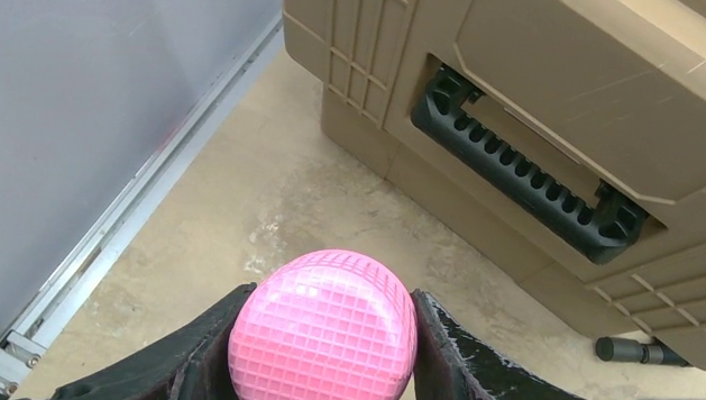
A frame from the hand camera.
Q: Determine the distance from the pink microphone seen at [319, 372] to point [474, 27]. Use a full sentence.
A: Measured point to point, the pink microphone seen at [319, 372] and point [474, 27] are 20.6 cm apart.
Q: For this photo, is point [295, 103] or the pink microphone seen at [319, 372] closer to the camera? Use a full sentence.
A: Of point [295, 103] and the pink microphone seen at [319, 372], the shallower in depth is the pink microphone seen at [319, 372].
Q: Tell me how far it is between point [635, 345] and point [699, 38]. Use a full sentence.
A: Point [635, 345] and point [699, 38] sit about 43.8 cm from each other.
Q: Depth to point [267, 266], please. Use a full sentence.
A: Point [267, 266] appears at a camera distance of 52.6 cm.
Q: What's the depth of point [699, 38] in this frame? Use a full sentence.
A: From the viewpoint of this photo, point [699, 38] is 19.4 cm away.
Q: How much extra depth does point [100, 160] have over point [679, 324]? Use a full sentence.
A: How much farther point [100, 160] is than point [679, 324] from the camera: 20.3 cm.
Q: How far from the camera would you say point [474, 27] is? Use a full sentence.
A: From where the picture was taken, point [474, 27] is about 24.9 cm away.
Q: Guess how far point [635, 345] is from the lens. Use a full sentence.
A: The distance from the camera to point [635, 345] is 52.3 cm.
